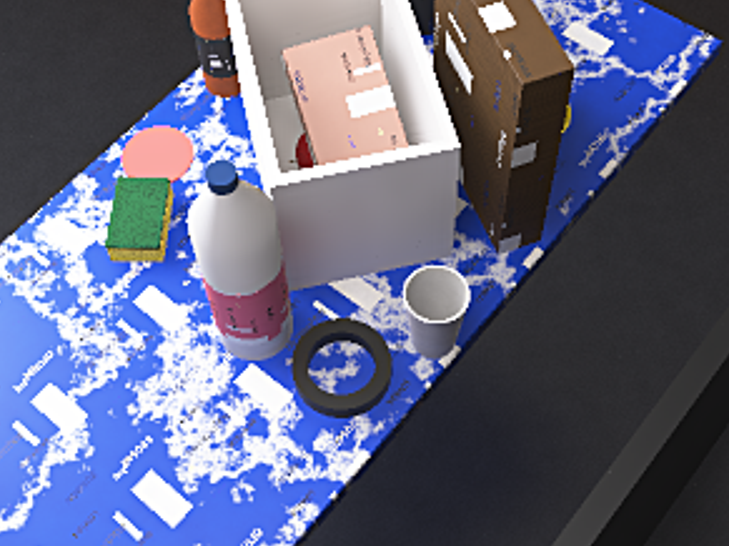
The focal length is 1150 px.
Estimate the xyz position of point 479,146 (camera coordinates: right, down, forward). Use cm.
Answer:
(12.9, -14.3, 129.1)

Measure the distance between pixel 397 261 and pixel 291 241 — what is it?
0.495 feet

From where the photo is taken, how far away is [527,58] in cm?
110.6

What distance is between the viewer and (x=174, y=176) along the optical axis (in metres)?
1.431

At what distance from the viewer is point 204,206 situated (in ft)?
3.568

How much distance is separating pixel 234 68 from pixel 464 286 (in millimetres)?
450

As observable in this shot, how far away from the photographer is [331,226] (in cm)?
124.9

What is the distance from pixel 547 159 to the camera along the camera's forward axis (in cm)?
122.3

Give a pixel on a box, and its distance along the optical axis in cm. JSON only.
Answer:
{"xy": [344, 96], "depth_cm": 129.3}

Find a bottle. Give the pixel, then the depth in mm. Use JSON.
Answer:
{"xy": [241, 264], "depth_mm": 1120}

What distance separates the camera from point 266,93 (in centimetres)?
147.8

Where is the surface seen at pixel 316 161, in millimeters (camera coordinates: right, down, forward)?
(-54, -126, 1285)

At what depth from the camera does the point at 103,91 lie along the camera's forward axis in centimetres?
246.5

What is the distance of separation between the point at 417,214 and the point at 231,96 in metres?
0.367

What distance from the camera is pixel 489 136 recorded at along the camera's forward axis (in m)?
1.243

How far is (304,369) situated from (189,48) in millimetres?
1424
